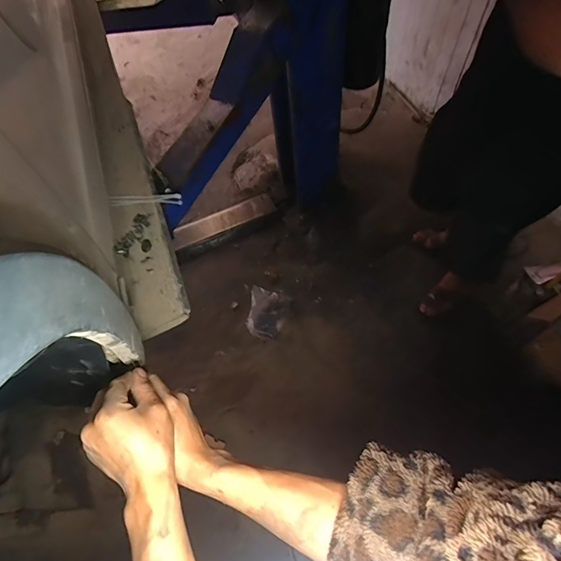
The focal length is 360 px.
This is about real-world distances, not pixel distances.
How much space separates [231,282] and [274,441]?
0.772 metres

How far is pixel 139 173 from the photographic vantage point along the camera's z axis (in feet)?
2.705

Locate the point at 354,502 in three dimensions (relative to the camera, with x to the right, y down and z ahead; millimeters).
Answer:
(66, 201, 326)

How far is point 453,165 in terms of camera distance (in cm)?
131.4

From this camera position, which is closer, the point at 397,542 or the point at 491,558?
the point at 491,558

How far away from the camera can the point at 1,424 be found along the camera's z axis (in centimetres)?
138.0

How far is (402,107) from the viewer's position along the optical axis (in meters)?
2.428

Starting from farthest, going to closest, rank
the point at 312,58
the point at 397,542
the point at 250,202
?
the point at 250,202 → the point at 312,58 → the point at 397,542

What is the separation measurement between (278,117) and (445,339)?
3.846 feet

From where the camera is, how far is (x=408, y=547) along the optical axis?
0.971ft

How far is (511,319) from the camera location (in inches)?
60.61

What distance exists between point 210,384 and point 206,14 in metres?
1.437

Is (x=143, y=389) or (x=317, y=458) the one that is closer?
(x=143, y=389)

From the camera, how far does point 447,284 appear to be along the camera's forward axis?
1582 millimetres

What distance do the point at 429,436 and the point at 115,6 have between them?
83.39 inches

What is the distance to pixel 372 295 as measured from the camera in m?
1.653

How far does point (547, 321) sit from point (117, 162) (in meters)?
1.583

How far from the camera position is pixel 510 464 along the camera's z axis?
1.453 metres

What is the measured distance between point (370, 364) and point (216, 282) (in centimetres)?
84.2

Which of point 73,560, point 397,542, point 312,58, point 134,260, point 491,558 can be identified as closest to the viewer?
point 491,558

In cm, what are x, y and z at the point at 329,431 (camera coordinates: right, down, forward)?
(20.5, 63.6, 151.8)

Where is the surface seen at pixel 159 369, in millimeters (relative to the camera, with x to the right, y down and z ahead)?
(-531, 389, 1585)
